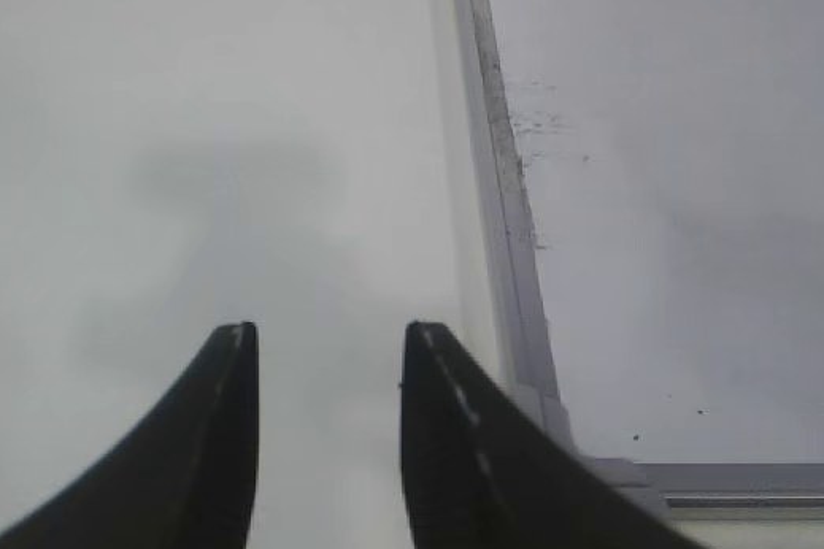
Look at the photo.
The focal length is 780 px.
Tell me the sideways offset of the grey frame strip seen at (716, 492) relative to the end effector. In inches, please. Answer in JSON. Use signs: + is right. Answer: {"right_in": 5.6}
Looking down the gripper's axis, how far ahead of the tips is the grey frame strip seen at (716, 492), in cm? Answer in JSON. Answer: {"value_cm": 12.7}
